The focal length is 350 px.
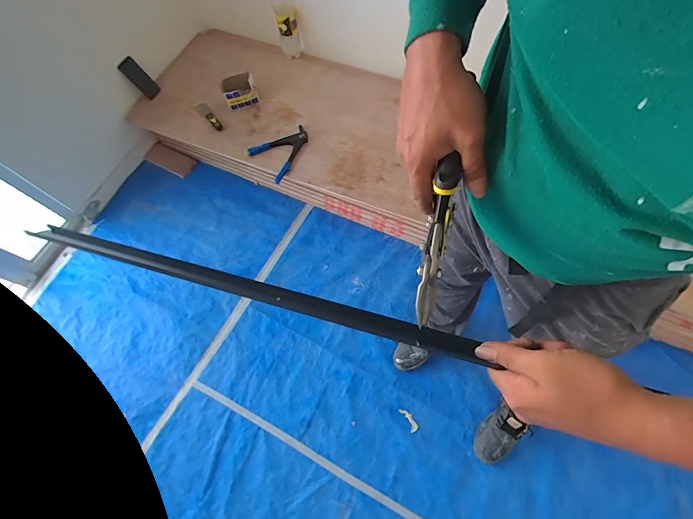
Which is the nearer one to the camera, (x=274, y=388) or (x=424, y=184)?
(x=424, y=184)

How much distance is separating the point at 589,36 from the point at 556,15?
22mm

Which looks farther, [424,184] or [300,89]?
[300,89]

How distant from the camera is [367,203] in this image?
4.279 feet

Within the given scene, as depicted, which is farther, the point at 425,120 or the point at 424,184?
the point at 424,184

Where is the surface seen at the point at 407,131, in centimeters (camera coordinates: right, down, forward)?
(5.8, -12.1, 32.8)

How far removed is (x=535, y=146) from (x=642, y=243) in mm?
104

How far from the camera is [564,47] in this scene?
0.647ft

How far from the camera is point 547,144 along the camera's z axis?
0.842 feet

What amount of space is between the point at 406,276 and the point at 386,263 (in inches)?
3.88

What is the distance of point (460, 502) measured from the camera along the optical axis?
1.088 meters

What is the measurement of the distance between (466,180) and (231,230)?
1.370 metres

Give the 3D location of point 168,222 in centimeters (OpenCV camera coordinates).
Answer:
(-83.0, -17.2, 161.6)

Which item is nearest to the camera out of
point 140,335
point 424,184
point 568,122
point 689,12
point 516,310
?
point 689,12

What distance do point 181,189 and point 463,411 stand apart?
1.569 m

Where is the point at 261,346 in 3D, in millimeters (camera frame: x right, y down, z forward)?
(-337, 343, 1369)

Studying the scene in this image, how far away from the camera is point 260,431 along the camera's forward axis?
1220 millimetres

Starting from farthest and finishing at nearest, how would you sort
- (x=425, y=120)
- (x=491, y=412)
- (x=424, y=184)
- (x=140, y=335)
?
(x=140, y=335)
(x=491, y=412)
(x=424, y=184)
(x=425, y=120)

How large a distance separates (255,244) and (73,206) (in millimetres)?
879

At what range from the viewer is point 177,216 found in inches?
64.57

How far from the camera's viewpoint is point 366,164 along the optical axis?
137.5 cm

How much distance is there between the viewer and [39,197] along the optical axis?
150.9 centimetres

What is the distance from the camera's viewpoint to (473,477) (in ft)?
3.613
